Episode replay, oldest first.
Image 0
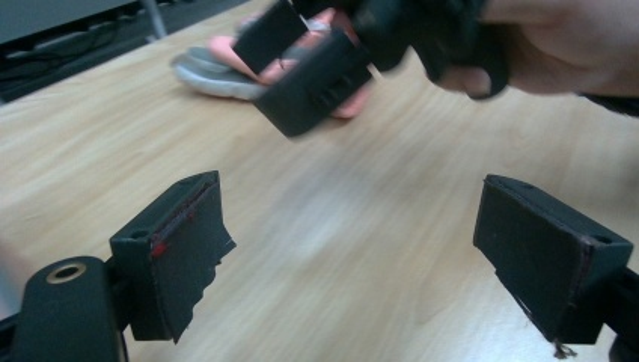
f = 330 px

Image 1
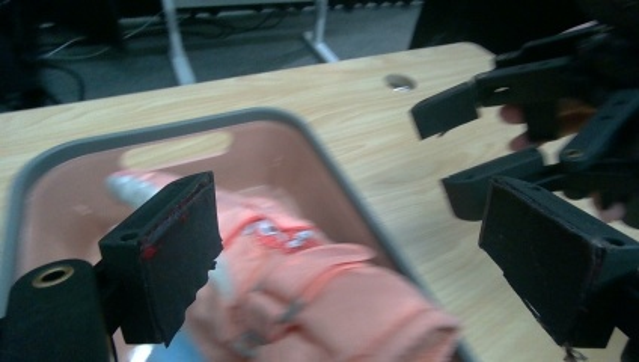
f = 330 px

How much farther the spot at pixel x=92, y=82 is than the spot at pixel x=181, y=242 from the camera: 133cm.
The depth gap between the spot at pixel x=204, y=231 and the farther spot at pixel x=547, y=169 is 4cm.
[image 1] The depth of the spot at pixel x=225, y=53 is 170cm.
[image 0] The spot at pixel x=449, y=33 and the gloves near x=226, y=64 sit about 32cm from each other.
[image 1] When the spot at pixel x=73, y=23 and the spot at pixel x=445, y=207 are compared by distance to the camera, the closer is the spot at pixel x=445, y=207.
